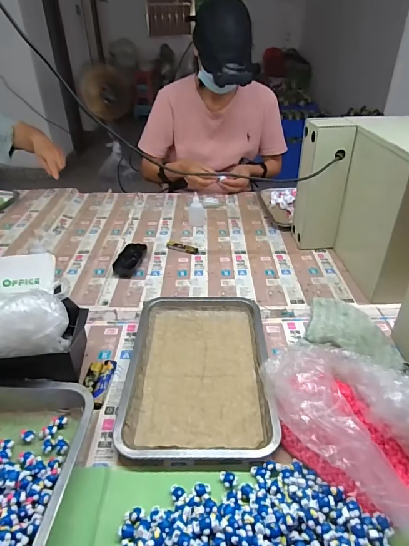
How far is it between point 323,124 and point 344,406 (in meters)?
0.553

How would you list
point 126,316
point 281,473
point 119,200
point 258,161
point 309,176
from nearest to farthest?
1. point 281,473
2. point 126,316
3. point 309,176
4. point 119,200
5. point 258,161

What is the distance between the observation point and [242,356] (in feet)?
1.903

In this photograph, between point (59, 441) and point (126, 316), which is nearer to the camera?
point (59, 441)

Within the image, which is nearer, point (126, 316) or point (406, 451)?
point (406, 451)

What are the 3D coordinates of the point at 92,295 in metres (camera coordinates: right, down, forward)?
(-0.228, 0.045, 0.732)

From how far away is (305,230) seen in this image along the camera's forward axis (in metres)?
0.843

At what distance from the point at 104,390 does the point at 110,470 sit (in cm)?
11.5

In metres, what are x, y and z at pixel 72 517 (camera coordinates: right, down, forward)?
(-0.143, 0.265, 0.391)

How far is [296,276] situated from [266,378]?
0.333 metres

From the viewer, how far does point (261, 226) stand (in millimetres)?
976

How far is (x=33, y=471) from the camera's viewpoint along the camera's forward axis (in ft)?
1.387

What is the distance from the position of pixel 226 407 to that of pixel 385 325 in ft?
1.095

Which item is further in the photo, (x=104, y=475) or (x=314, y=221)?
(x=314, y=221)

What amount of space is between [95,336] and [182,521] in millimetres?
349

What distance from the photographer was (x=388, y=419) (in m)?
0.416

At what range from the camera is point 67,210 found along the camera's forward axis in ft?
3.539

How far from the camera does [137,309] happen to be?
0.695 metres

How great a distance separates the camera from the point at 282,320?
25.86 inches

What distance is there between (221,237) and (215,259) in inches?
4.30

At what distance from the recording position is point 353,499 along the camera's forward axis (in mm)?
387

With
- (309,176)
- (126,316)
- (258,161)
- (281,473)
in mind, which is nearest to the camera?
(281,473)

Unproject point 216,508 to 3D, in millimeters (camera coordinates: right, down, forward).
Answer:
(12, 251, 385)
